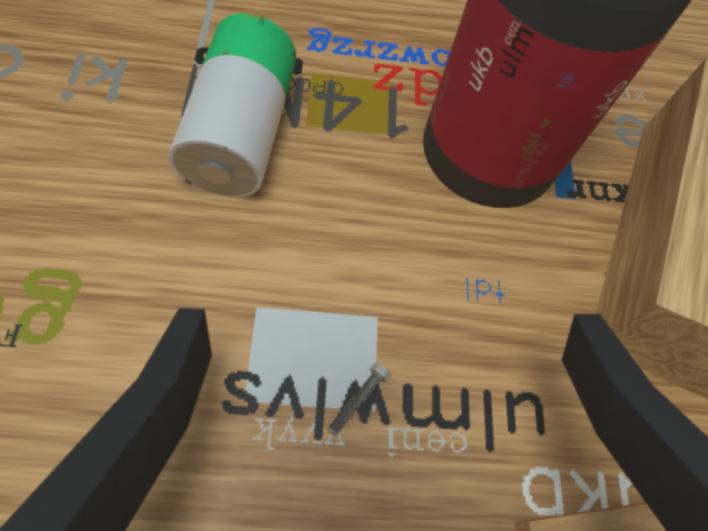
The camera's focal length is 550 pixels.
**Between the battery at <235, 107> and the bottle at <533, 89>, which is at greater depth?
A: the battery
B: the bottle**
A: the battery

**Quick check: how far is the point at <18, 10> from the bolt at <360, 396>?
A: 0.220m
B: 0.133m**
A: 0.220m

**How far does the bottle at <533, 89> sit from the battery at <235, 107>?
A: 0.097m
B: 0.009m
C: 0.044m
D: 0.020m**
A: 0.097m

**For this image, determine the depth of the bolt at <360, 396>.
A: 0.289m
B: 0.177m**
B: 0.177m

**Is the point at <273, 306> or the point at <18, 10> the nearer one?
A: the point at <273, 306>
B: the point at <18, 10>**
A: the point at <273, 306>

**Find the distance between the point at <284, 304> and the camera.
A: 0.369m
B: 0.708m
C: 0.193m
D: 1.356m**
C: 0.193m

